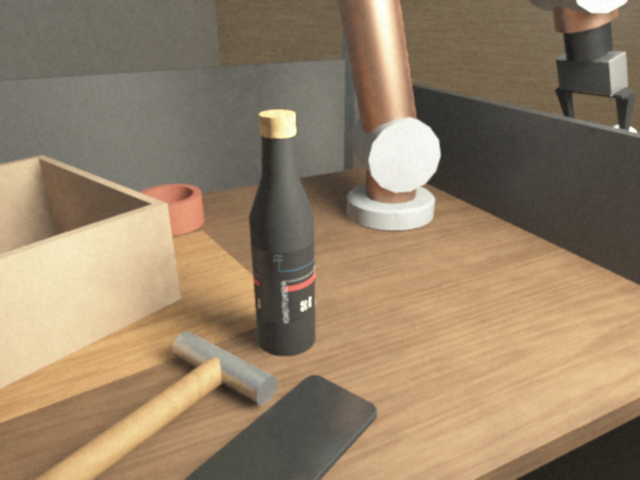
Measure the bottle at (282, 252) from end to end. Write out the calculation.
True span ≈ 23.4 cm
Endpoints: (277, 110), (286, 356)
Span in pixels = √((286 - 277)² + (356 - 110)²) = 246 px
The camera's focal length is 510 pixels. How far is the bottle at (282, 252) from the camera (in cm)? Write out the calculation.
Depth = focal length · true span / span in pixels = 510 · 23.4 / 246 = 48.5 cm
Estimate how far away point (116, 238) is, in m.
0.508
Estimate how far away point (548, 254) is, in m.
0.692
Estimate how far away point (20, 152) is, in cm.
95.7
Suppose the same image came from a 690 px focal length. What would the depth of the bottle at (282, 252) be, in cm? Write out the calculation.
Depth = focal length · true span / span in pixels = 690 · 23.4 / 246 = 65.6 cm
